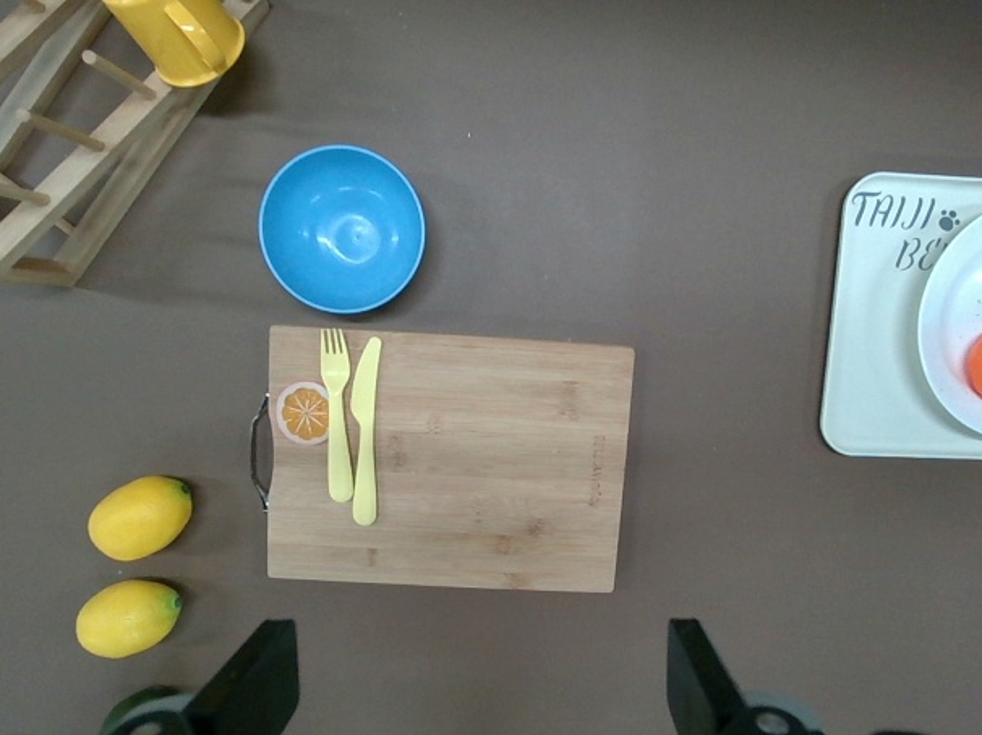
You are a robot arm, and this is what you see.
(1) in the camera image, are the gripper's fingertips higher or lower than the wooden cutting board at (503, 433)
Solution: Lower.
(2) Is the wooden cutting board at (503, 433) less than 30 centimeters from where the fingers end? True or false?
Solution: False.
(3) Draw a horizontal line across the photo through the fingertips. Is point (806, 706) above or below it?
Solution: Below.
